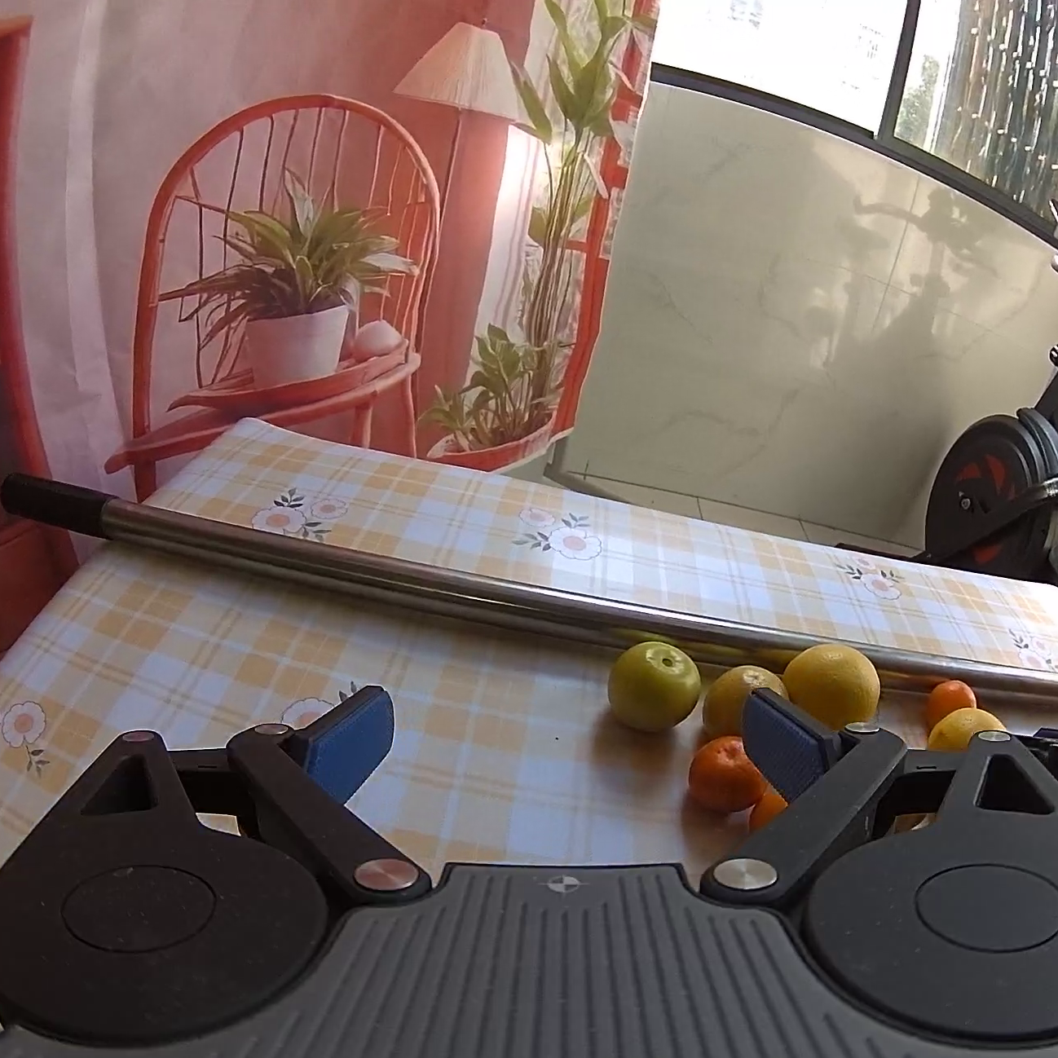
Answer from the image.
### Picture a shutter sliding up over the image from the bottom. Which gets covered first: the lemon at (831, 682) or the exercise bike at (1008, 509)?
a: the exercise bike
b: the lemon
b

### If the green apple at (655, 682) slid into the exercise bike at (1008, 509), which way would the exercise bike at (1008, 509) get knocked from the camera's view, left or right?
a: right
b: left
a

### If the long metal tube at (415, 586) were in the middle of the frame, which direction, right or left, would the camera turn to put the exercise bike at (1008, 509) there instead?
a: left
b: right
b

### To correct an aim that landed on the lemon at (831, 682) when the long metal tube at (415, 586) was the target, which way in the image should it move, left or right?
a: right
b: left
b

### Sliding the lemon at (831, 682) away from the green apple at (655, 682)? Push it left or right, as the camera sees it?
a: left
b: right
b

